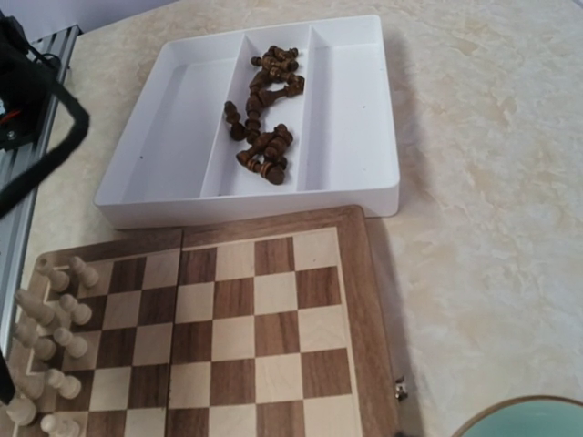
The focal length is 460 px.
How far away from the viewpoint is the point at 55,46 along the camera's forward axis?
2.352 ft

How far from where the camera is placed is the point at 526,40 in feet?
1.603

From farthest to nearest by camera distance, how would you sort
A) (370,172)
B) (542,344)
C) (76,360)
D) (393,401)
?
1. (370,172)
2. (76,360)
3. (542,344)
4. (393,401)

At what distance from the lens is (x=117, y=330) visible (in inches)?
12.75

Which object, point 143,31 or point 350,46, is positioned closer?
point 350,46

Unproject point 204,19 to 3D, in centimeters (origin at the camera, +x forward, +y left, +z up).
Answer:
(65.2, 12.2, 29.5)

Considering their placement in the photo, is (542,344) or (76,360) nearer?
(542,344)

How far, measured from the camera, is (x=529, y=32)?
498mm

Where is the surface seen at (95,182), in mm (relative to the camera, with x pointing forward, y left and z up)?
(469, 203, 38)

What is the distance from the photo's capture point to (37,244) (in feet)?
1.410

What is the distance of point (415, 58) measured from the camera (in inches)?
19.63

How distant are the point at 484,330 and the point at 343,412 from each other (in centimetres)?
11.5

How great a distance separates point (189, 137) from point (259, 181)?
112mm

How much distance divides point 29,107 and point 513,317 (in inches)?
24.28

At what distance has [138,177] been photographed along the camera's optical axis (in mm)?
456

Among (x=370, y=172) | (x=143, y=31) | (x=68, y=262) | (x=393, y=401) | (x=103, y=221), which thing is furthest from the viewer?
(x=143, y=31)

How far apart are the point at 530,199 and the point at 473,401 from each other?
177 millimetres

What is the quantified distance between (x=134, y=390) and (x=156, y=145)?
0.897 ft

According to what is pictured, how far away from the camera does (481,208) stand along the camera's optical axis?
0.361 metres

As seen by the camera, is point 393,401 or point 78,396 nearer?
point 393,401

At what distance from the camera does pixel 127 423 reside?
27.8 cm

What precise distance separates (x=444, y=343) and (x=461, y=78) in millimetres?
295

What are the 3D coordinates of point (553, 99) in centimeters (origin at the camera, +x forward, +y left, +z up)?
(42.2, -26.8, 12.0)
